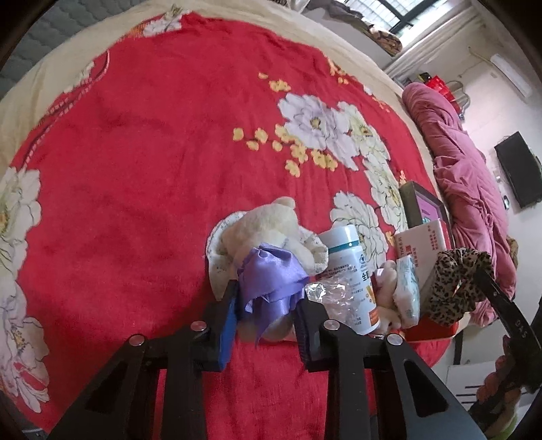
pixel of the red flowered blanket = x=135, y=169
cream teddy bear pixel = x=267, y=226
